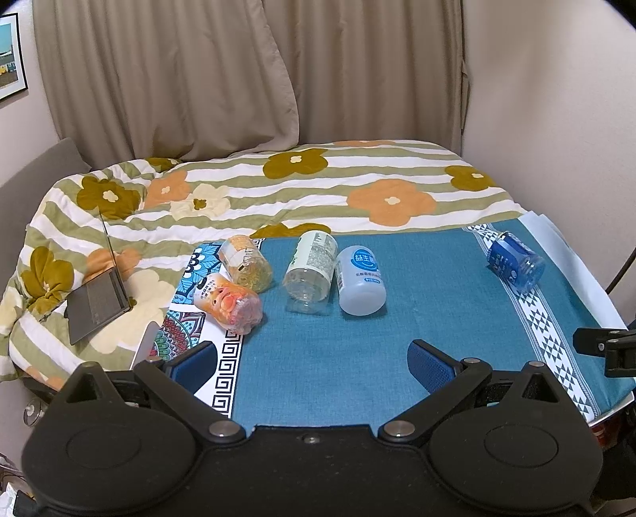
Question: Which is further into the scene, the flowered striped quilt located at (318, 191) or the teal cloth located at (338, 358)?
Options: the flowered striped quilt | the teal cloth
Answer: the flowered striped quilt

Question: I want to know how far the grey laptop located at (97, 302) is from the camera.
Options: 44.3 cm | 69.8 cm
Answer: 69.8 cm

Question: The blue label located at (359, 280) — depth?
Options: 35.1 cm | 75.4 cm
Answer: 35.1 cm

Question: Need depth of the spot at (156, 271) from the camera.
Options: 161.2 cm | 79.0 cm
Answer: 79.0 cm

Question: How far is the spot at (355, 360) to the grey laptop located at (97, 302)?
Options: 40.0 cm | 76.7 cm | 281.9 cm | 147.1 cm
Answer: 76.7 cm

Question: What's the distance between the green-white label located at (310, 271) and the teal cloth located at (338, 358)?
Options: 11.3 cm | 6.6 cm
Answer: 11.3 cm

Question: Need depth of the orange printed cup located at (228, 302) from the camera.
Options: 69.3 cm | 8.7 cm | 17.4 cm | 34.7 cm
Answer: 34.7 cm

